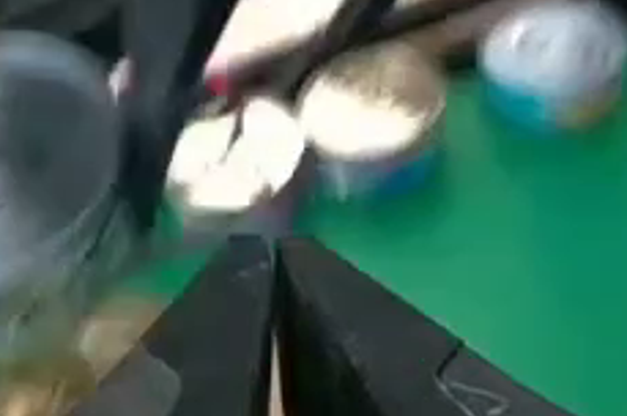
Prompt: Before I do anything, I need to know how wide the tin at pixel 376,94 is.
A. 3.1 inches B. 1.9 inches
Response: A

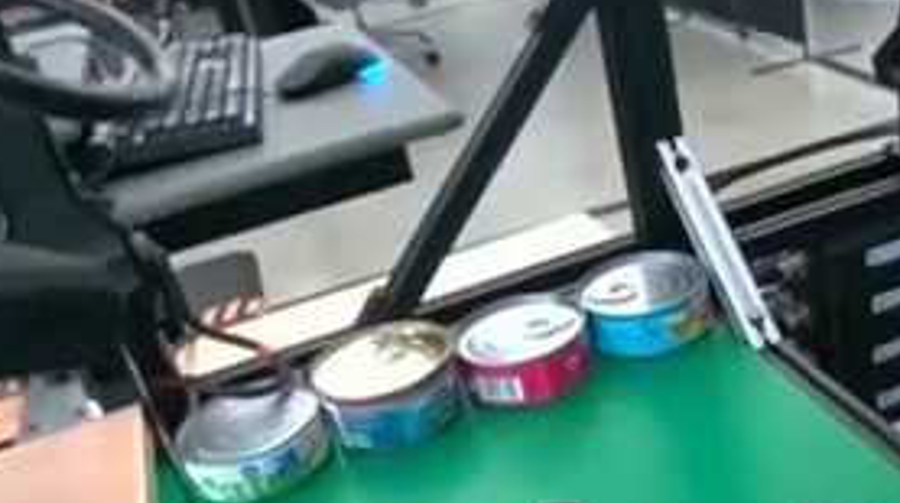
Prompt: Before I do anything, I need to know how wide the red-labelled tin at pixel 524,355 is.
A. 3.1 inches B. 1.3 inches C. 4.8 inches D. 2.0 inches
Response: A

